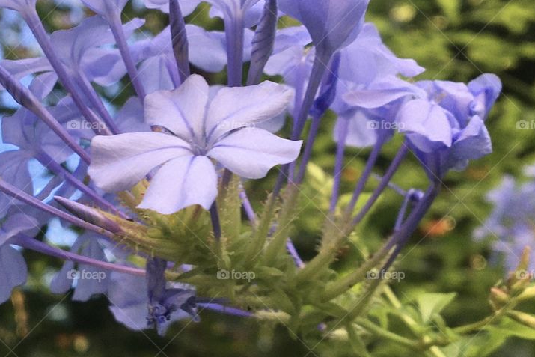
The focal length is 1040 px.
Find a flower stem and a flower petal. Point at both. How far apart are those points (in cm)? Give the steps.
Flower stem: pixel (72, 256), depth ≈ 14.6 cm
Flower petal: pixel (131, 157), depth ≈ 12.9 cm
Difference in the image plane ≈ 1.7 cm
Depth difference = 14.6 - 12.9 = 1.7 cm
Total distance = sqrt(difference in the image plane^2 + depth difference^2) = sqrt(1.7^2 + 1.7^2) = 2.4 cm
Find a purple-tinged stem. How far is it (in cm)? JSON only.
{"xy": [42, 205], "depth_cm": 14.2}
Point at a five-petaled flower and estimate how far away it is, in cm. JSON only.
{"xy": [195, 144], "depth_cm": 13.5}
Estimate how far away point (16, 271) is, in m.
0.152
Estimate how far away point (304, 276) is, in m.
0.149
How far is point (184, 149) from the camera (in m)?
0.133
